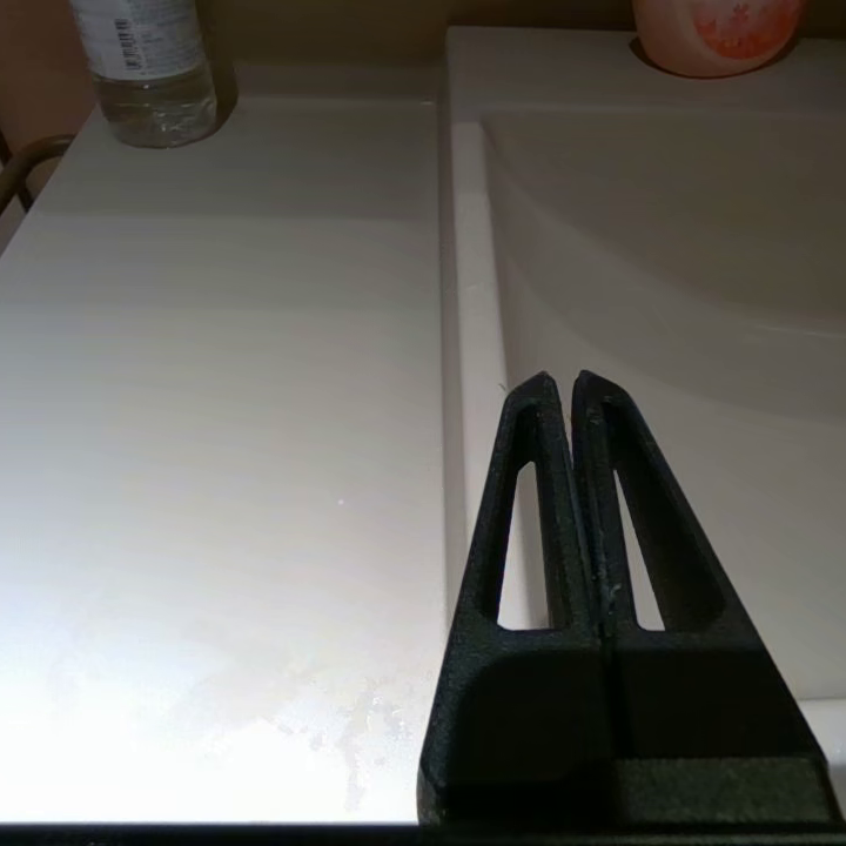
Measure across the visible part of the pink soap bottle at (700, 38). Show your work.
Real size ≈ 9.2 cm
Opposite edges: (640, 38), (791, 38)
Apparent size = 791 − 640 = 151 px
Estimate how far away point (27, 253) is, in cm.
39.5
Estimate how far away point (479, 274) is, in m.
0.297
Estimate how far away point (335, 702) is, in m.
0.249
